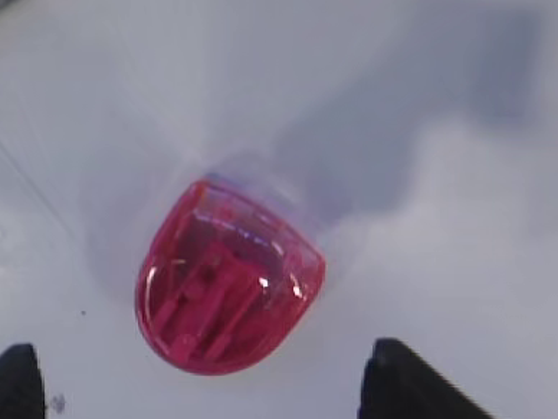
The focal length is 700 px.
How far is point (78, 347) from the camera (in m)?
0.18
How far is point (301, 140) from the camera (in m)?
0.16
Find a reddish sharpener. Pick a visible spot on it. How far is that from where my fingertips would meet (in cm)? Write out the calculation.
Where the fingertips would meet: at (197, 362), depth: about 12.1 cm
Reddish sharpener: at (232, 278), depth: about 15.7 cm
Ahead = object depth - fingertip depth = 15.7 - 12.1 = 3.6 cm
Right of the fingertips: about 0.7 cm
Down from the fingertips: about -1.1 cm
Total distance = sqrt(ahead^2 + right^2 + down^2) = sqrt(3.6^2 + 0.7^2 + (-1.1)^2) = 3.8 cm
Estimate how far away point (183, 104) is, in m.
0.16
